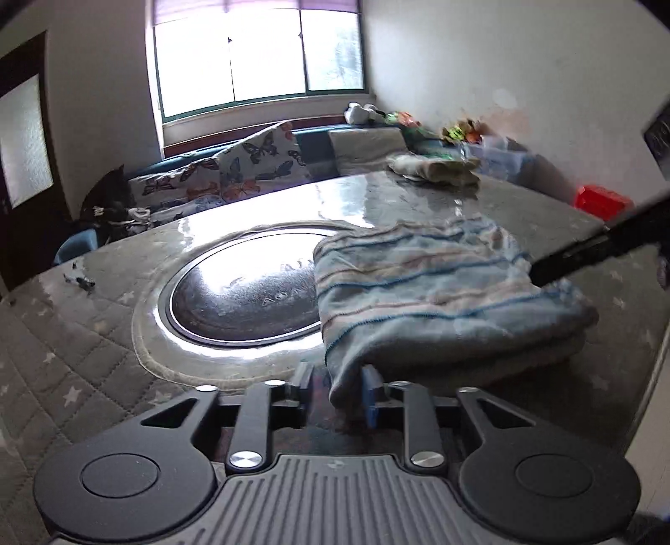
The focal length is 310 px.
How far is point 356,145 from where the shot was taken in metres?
2.011

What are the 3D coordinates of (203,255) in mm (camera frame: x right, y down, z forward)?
(-184, -53, 395)

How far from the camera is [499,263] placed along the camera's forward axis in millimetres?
238

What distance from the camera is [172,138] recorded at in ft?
6.889

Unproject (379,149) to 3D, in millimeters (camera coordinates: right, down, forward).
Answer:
(298, -1034, 2051)

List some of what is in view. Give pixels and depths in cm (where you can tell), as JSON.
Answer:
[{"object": "window", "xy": [256, 59]}, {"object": "round inset", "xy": [247, 294], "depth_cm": 30.4}]

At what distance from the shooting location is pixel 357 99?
8.738 feet

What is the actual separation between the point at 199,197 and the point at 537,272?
6.080ft

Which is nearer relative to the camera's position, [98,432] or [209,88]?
[98,432]

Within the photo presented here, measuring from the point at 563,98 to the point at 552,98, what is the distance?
0.077 metres

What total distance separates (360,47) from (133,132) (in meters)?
2.377

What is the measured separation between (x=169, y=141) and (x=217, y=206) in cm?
116.7

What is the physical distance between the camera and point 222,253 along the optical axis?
1.295 feet

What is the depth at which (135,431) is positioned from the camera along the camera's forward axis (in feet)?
0.204

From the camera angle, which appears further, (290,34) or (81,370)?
(290,34)

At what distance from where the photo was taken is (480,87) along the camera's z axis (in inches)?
65.04

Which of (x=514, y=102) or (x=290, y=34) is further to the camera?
(x=290, y=34)

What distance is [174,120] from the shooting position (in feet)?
6.733
